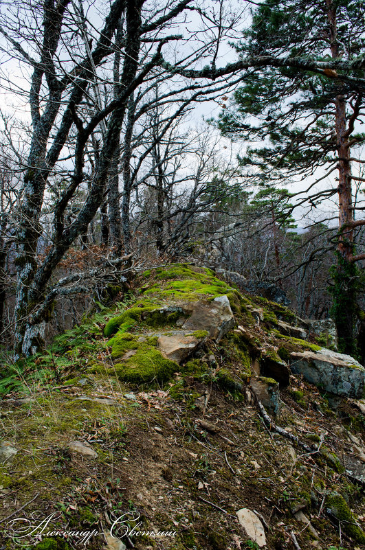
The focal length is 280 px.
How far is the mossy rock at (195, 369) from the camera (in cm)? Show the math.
Endpoints: (180, 368), (208, 368)
Real span ~ 33.0 cm
Apparent span = 208 - 180 = 28 px
Distance from the camera = focal length * real span / apparent span = 280 * 33.0 / 28 = 330.0 cm
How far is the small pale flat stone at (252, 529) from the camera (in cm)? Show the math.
Endpoints: (240, 509), (265, 545)
Real span ~ 29.8 cm
Apparent span = sqrt((265 - 240)**2 + (545 - 509)**2) = 44 px
Distance from the camera = focal length * real span / apparent span = 280 * 29.8 / 44 = 189.6 cm
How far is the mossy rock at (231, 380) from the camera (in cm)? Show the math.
Endpoints: (216, 373), (242, 390)
Real span ~ 36.4 cm
Apparent span = sqrt((242 - 216)**2 + (390 - 373)**2) = 31 px
Distance from the camera = focal length * real span / apparent span = 280 * 36.4 / 31 = 328.8 cm
